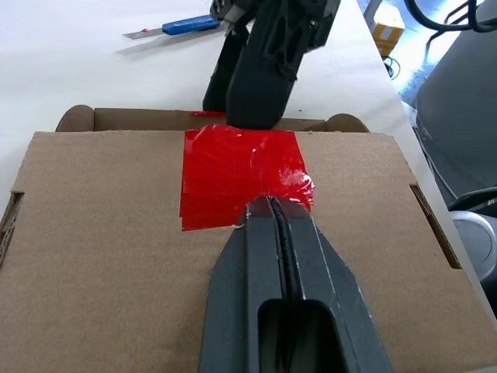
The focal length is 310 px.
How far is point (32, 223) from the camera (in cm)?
9.4
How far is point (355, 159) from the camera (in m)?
0.128
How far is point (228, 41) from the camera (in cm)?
17.0
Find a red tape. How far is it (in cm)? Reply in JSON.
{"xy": [234, 166], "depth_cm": 11.7}
